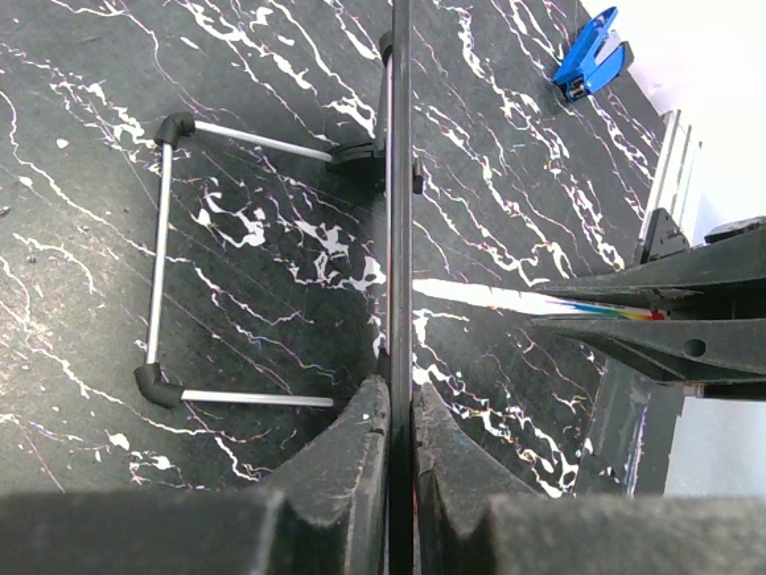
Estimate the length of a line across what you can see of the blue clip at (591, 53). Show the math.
Real size ≈ 5.7 cm
Edges: (577, 37), (612, 78)
Size in the image = √((612 − 577)² + (78 − 37)²) = 54 px
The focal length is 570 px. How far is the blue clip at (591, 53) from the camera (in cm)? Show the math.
Distance from the camera = focal length × real size ÷ size in the image = 570 × 5.7 ÷ 54 = 60.2 cm
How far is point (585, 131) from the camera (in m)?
0.594
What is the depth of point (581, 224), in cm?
55.0
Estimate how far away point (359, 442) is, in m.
0.097
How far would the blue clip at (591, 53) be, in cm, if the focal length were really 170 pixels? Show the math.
Distance from the camera = focal length × real size ÷ size in the image = 170 × 5.7 ÷ 54 = 17.9 cm
